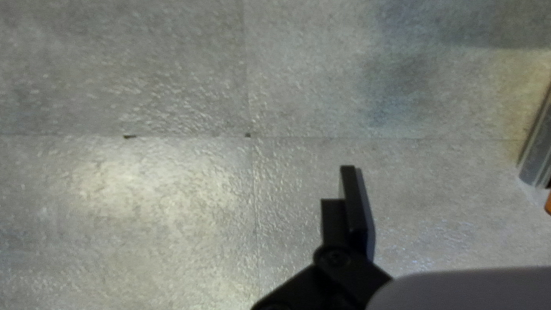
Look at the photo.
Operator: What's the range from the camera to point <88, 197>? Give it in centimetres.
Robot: 20.5 cm
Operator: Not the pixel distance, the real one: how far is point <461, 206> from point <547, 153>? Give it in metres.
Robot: 0.048 m
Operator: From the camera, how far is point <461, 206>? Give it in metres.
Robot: 0.194 m
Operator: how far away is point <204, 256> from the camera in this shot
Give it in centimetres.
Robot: 21.8 cm
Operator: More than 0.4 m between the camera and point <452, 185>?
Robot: no
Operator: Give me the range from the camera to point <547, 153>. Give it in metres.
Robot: 0.159 m
